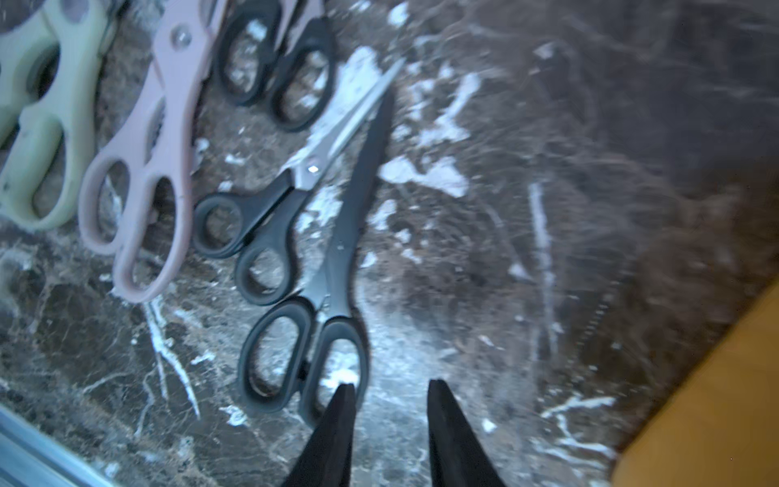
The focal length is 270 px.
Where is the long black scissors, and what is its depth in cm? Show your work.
Location: (309, 37)
Edges: (214, 65), (336, 65)
Span in pixels = 336 − 214 = 122 px
True span ≈ 6.3 cm
Distance from the camera = focal length × true span ÷ span in pixels = 270 × 6.3 ÷ 122 = 13.9 cm
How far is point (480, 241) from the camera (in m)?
0.14
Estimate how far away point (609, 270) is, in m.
0.14
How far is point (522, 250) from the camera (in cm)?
14.0
